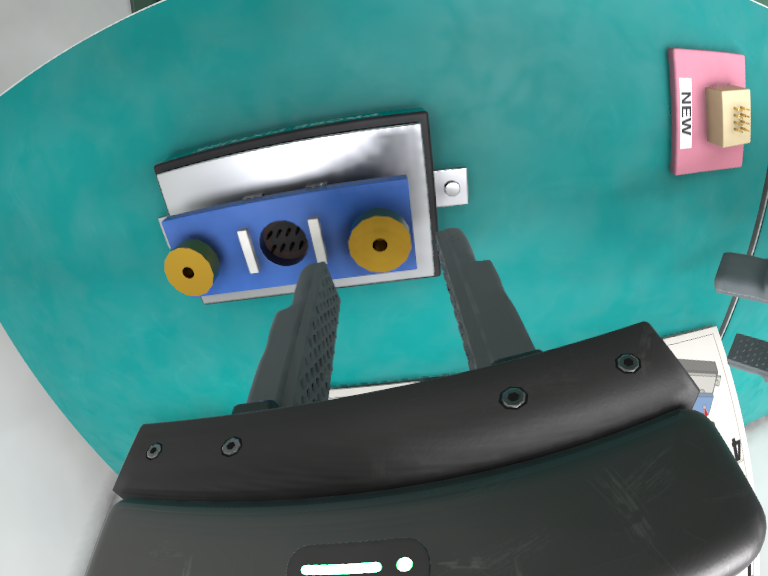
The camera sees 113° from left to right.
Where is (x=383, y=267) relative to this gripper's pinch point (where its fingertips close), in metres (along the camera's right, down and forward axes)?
(-0.001, -0.001, 0.024)

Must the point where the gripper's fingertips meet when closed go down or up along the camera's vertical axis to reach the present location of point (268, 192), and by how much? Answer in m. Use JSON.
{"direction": "up", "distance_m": 0.043}

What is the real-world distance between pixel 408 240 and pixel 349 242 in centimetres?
2.6

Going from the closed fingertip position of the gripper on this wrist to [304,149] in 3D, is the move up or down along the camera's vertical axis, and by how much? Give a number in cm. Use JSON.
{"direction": "up", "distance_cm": 6.3}

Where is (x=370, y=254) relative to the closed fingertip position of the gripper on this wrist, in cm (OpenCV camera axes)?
(-0.7, -0.7, 2.0)

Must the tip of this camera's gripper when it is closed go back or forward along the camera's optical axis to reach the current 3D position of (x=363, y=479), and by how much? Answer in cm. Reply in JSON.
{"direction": "back", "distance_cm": 10.0}

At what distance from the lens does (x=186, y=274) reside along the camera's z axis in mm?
178

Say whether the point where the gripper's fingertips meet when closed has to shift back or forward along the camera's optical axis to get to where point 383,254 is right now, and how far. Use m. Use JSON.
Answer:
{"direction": "forward", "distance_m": 0.020}

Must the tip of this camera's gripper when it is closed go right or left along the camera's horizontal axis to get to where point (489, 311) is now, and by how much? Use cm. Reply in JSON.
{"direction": "right", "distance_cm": 2.6}

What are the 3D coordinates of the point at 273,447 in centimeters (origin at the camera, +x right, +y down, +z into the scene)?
(-1.9, 2.8, 6.2)

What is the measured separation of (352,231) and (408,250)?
1.04 inches

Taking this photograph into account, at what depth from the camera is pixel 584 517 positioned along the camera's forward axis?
0.037m

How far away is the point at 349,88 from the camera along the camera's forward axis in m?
0.195

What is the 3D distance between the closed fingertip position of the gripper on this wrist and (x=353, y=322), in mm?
135

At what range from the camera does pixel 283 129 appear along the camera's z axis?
19.8 centimetres

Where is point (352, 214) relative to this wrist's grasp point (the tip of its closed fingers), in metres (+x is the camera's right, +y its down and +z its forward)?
(-0.015, -0.026, 0.027)

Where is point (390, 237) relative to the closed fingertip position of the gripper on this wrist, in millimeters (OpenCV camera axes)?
(2, -14, 16)

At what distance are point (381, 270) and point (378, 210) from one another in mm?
28

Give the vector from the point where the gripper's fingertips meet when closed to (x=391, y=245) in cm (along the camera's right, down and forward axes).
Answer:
(0.3, -1.1, 1.8)

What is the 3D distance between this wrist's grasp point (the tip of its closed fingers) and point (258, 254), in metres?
0.074
